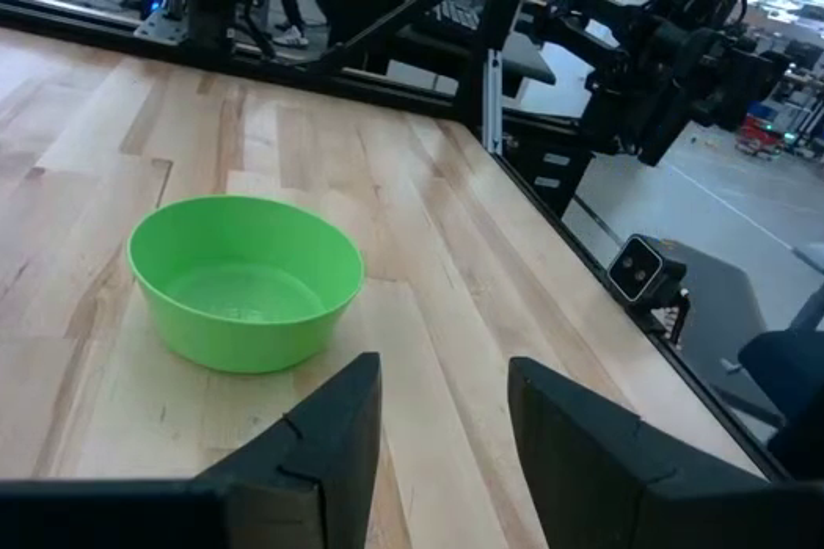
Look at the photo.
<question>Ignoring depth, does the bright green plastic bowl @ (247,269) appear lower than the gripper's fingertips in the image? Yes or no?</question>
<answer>no</answer>
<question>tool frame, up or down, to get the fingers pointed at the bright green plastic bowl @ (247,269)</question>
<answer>down</answer>
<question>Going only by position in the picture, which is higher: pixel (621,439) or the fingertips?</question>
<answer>the fingertips</answer>
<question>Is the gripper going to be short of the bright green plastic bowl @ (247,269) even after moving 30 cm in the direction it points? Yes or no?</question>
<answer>no</answer>
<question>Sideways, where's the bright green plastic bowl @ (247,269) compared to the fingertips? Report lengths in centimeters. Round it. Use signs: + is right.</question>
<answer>-11</answer>
